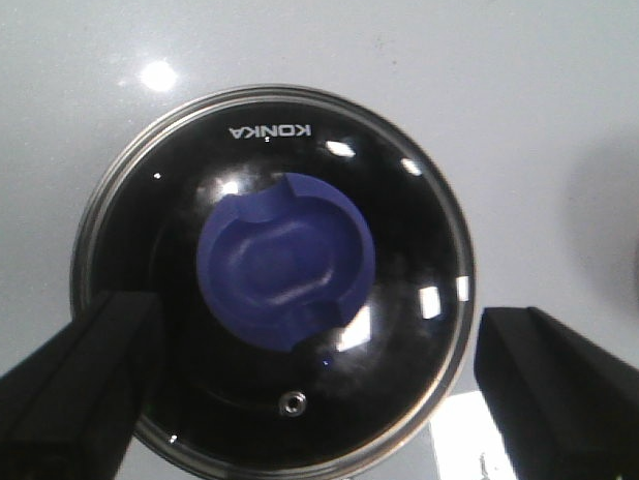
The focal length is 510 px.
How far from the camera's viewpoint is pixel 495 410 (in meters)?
0.095

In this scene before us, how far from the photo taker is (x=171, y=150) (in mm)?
219

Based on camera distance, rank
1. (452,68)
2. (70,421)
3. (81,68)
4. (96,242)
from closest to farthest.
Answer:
1. (70,421)
2. (96,242)
3. (81,68)
4. (452,68)

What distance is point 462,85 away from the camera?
1.089 feet

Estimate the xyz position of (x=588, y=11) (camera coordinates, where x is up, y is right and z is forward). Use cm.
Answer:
(15.9, 18.8, 34.9)

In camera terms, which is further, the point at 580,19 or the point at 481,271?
the point at 580,19

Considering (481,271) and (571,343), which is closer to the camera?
(571,343)

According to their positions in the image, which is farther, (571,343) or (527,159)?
(527,159)

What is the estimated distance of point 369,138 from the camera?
22.7 cm

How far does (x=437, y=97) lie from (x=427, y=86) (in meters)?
0.010

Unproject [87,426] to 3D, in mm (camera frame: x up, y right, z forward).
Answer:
(-25, -31, 69)

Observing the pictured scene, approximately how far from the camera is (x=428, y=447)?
0.990ft

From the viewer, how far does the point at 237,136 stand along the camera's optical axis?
22.2cm

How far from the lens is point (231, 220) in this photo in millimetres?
170

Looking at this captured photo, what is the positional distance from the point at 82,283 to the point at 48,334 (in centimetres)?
10.6

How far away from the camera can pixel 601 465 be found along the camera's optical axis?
70 millimetres

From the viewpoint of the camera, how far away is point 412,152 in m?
0.228

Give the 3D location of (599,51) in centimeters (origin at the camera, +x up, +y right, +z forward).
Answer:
(13.0, 19.3, 34.5)

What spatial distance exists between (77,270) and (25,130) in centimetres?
14.5

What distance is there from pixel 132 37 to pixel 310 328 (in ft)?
0.793

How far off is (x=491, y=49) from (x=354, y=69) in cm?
9.6

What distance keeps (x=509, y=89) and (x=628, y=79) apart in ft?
0.281

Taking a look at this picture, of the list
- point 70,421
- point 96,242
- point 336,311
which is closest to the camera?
point 70,421
